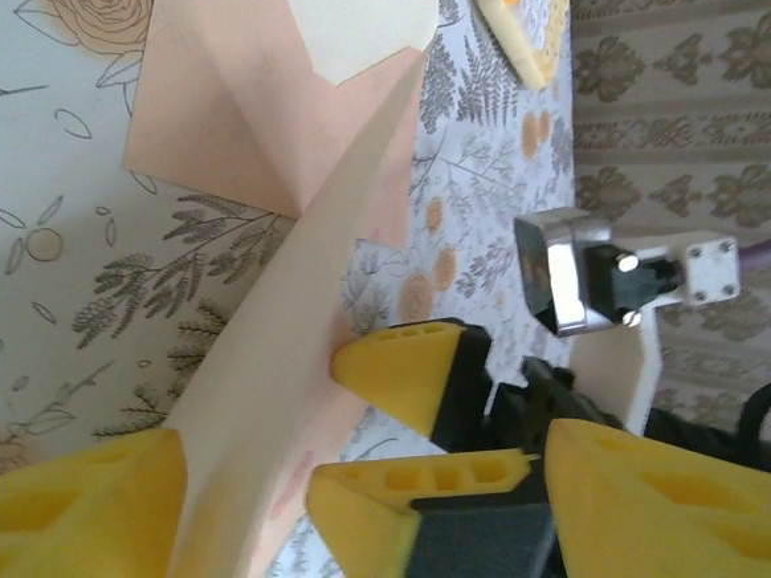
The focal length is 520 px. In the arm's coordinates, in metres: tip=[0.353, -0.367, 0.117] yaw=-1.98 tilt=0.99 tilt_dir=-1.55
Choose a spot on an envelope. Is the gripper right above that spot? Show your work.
Envelope: at (241, 101)
Spot straight below the gripper: (90, 363)
Gap right in the picture ≈ 0.058 m
Gap up in the picture ≈ 0.084 m
Picture right, in the arm's axes = (cos(yaw), sin(yaw)) = (cos(-1.98), sin(-1.98)) = (-0.398, -0.917)
Picture up, in the arm's axes = (-sin(yaw), cos(yaw)) = (0.917, -0.398)
Move = gap right × picture right + gap up × picture up = 0.058 × (-0.398, -0.917) + 0.084 × (0.917, -0.398) = (0.054, -0.087) m
Goal = tip + move = (0.353, -0.367) + (0.054, -0.087) = (0.407, -0.454) m
Distance to move = √(0.054² + (-0.087)²) = 0.102 m
Lined up (within 0.02 m)? 0.102 ≥ 0.02, so no
